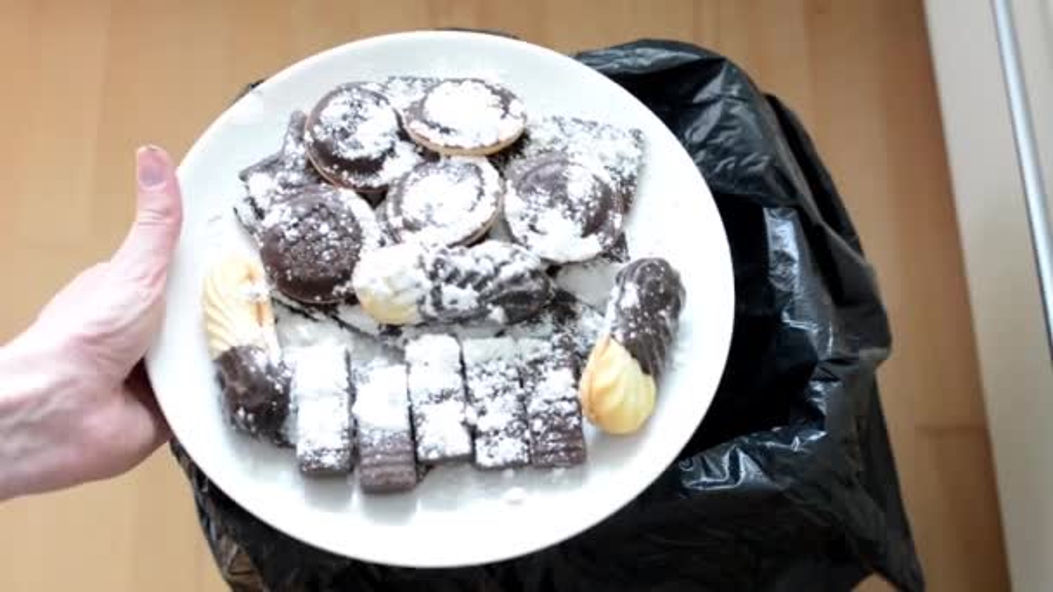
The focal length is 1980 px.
| the pile of cookies near (x=439, y=284) width, estimated (m) | 0.204 |
| the rectangular cake slice near (x=323, y=409) observed depth (m) | 0.851 |
| the white plate near (x=444, y=494) measured width (m) | 0.260 |
| breadth of the rectangular cake slice near (x=323, y=409) (m) | 0.023 |
| spatial distance the pile of cookies near (x=439, y=284) to the white plate near (x=444, y=494) (m) | 0.092 |
| length of the round cookie near (x=466, y=118) (m) | 0.054 |
| the rectangular cake slice near (x=323, y=409) length estimate (m) | 0.057 |
| the pile of cookies near (x=439, y=284) camera distance (m) | 0.860 |
